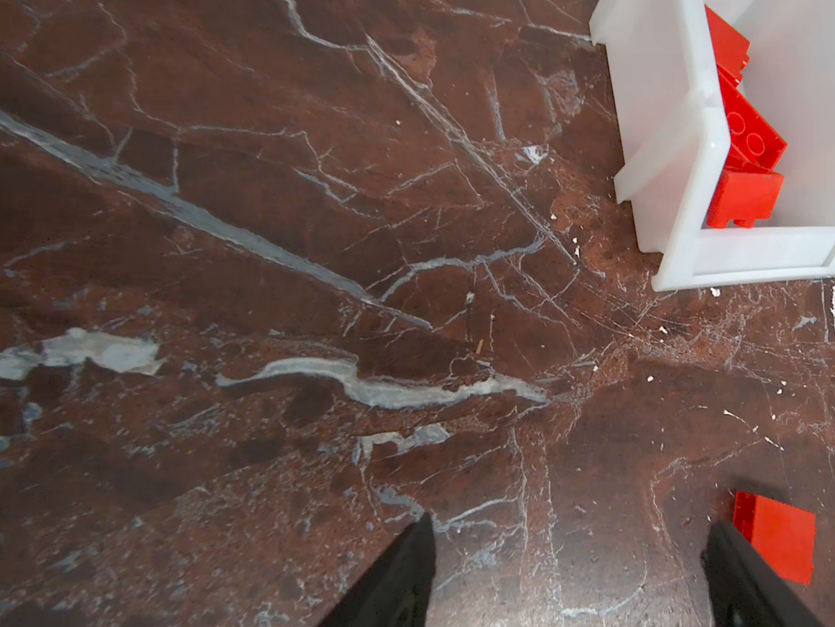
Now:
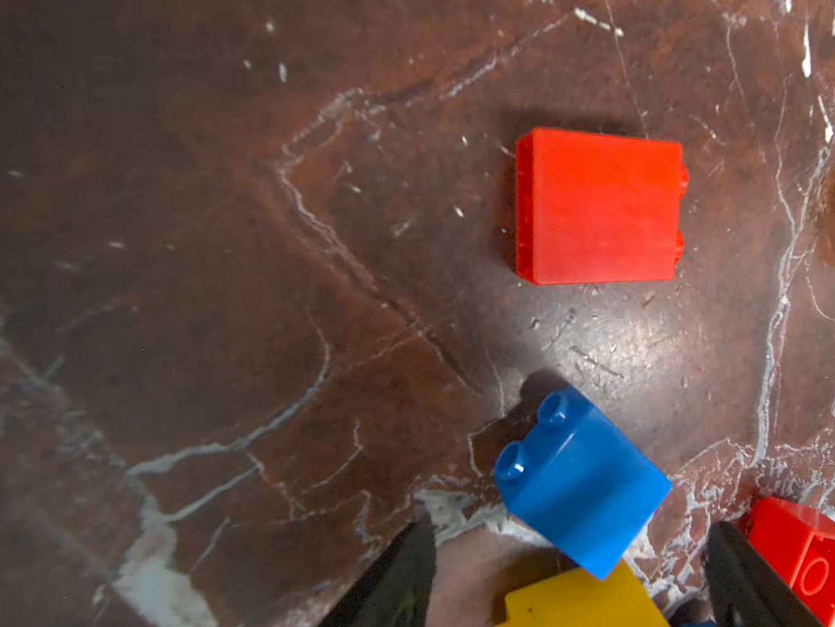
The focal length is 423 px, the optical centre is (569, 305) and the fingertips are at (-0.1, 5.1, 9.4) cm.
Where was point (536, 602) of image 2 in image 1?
out of view
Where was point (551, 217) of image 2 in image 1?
[760, 537]
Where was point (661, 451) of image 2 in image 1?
out of view
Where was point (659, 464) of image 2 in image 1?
out of view
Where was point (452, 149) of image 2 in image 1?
[711, 488]
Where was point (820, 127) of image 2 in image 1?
out of view
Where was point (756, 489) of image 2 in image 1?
out of view
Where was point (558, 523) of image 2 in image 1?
out of view
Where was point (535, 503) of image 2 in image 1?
out of view
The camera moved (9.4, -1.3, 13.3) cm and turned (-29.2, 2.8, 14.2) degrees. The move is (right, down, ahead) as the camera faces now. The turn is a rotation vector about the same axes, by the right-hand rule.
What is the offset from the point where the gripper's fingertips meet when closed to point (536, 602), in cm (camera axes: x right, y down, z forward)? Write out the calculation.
Match in image 1: out of view, so can't triangulate
Depth by eye ≈ 12.1 cm
Right of the camera ≈ -1.0 cm
Down from the camera ≈ 8.0 cm
From the fingertips = (right, down, depth) - fingertips = (-1.0, 8.0, 12.1) - (-0.1, 5.1, 9.4) = (-0.9, 2.9, 2.7) cm
Would closing now pinch that exact spot? no
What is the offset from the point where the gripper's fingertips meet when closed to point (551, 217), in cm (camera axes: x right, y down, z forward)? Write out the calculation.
Match in image 1: (760, 537)
Lens distortion: small
With the camera's turn undone = (760, 537) rotated by (29.2, -2.8, -14.2) degrees = (738, 258)
Parallax in x = 738 - 551 = 187 px
Pixels from centre = 738 - 569 = 169 px
Depth = (focal length · move right - pixels from centre · move ahead) / parallax = (423 · 9.4 - 169 · 13.3) / 187 = (3976.2 - 2247.7) / 187 = 1728.5 / 187 = 9.2 cm
Right of the camera = (x - centre x) · depth / focal length = (551 - 569) · 9.2 / 423 = -0.4 cm
Down from the camera = (y - centre y) · depth / focal length = (217 - 305) · 9.2 / 423 = -1.9 cm
From the fingertips = (right, down, depth) - fingertips = (-0.4, -1.9, 9.2) - (-0.1, 5.1, 9.4) = (-0.3, -7.0, -0.2) cm
Would closing now pinch that exact spot? no
